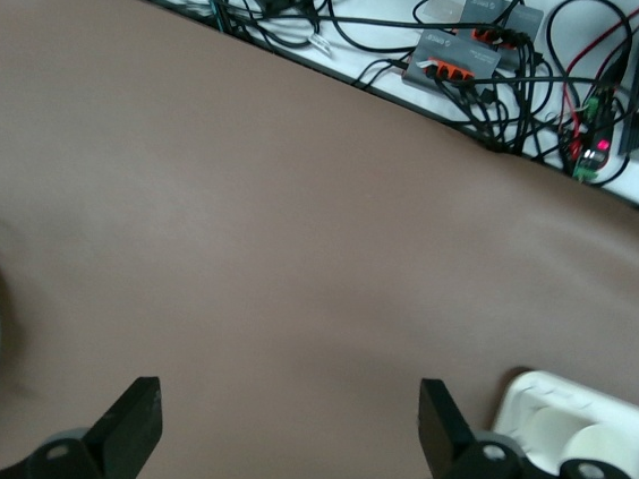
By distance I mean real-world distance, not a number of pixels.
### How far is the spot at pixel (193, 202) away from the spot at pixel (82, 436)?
approx. 39.8cm

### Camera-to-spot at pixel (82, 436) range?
approx. 11.7cm

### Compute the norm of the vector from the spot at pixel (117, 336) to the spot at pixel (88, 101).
approx. 26.6cm

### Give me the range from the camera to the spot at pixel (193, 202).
approx. 49.5cm

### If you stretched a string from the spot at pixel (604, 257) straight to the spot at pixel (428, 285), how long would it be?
approx. 22.6cm

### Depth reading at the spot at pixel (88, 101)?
approx. 48.8cm

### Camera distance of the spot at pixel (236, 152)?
approx. 50.2cm

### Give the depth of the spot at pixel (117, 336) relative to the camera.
approx. 48.2cm

